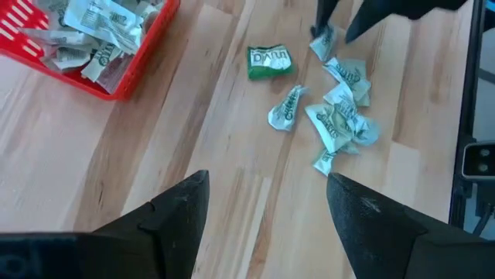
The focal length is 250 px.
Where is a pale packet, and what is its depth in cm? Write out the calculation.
Position in the image: (109, 51)
Opposite edges: (88, 78), (114, 45)
Span in pixels = sqrt((114 - 88)**2 + (78 - 45)**2) = 42 px
Real span ~ 3.6 cm
Distance = focal length * real span / span in pixels = 250 * 3.6 / 42 = 21.4 cm
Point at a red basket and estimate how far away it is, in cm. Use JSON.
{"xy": [21, 15], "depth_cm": 20.7}
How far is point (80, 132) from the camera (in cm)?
23.8
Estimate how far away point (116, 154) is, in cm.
24.1
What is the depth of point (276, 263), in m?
0.254
